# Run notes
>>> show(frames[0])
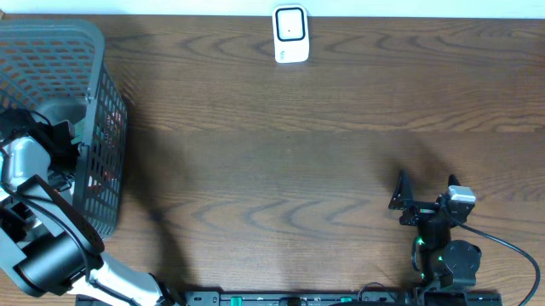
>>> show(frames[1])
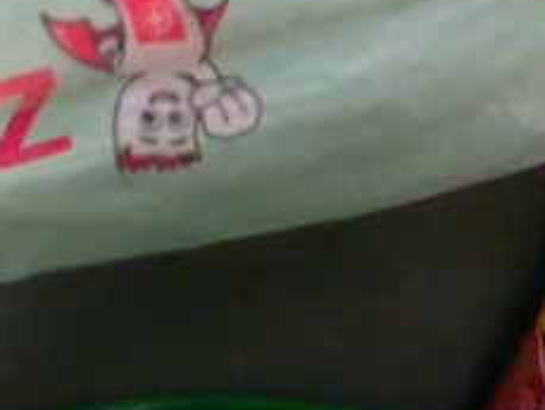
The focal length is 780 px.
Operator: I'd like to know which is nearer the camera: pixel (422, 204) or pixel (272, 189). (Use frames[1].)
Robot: Pixel (272, 189) is closer to the camera.
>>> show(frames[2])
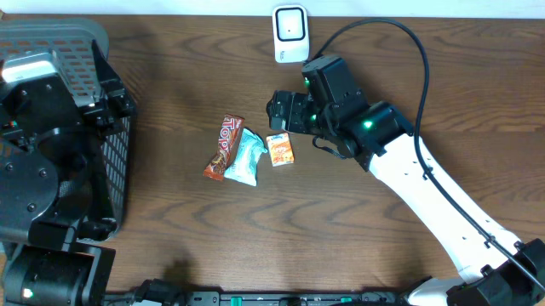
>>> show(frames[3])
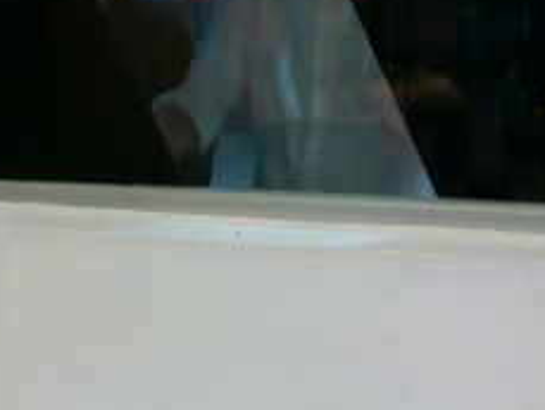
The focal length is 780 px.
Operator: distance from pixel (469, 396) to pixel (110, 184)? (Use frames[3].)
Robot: Best guess: 35.9 cm.
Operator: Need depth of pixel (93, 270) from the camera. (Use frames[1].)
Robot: That's 9.0 cm.
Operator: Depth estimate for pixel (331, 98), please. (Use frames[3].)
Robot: Roughly 63.0 cm.
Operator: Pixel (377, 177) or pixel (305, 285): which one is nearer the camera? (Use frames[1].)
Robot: Pixel (377, 177), by the look of it.
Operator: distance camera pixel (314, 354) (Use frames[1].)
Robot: About 9.6 cm.
